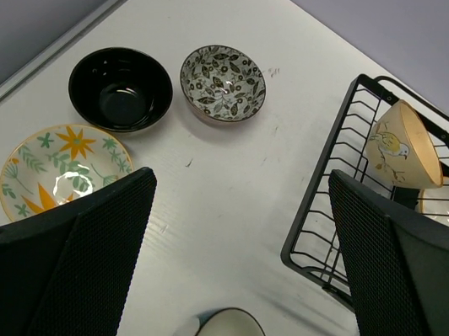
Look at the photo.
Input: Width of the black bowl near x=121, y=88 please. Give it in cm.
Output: Around 11.3 cm.
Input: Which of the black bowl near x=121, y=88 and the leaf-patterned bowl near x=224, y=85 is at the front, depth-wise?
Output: The black bowl.
